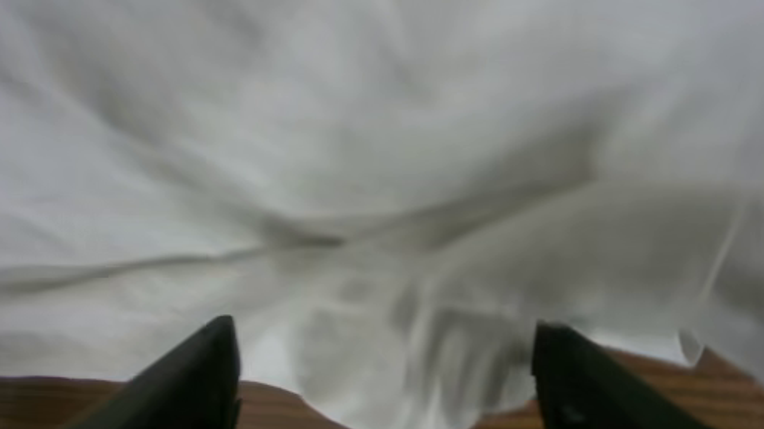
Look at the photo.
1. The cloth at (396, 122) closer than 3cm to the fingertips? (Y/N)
N
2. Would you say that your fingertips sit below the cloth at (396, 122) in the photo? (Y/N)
Y
